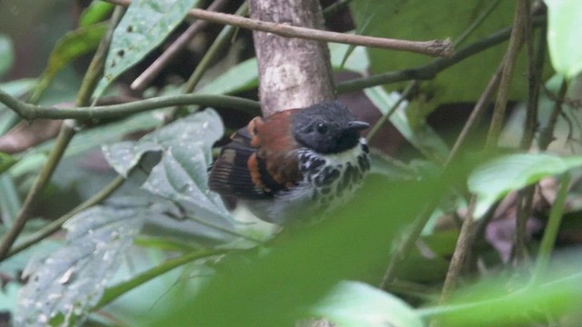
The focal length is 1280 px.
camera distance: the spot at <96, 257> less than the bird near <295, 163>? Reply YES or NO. YES
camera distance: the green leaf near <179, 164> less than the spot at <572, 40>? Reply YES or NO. NO
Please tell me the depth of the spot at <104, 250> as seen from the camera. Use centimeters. Approximately 62.8 cm
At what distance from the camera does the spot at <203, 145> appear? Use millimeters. Approximately 648 mm
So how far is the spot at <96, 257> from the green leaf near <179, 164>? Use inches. Approximately 2.4 in
